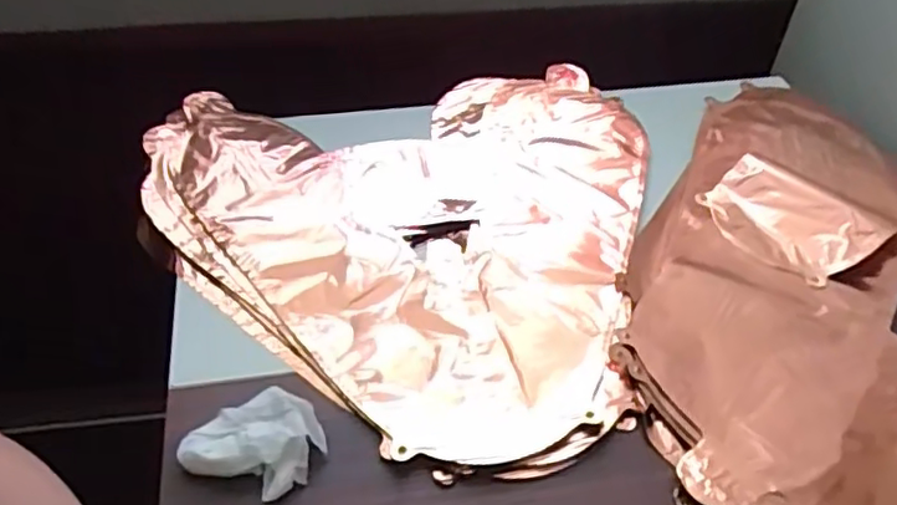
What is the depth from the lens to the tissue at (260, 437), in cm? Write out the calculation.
Edge pixels: (181, 466), (312, 405)
Physical size across the line of sight ≈ 8.3 cm
Apparent size = √((312 − 181)² + (466 − 405)²) = 145 px
Focal length ≈ 740 px
Depth = focal length × physical size ÷ apparent size = 740 × 8.3 ÷ 145 = 42.4 cm
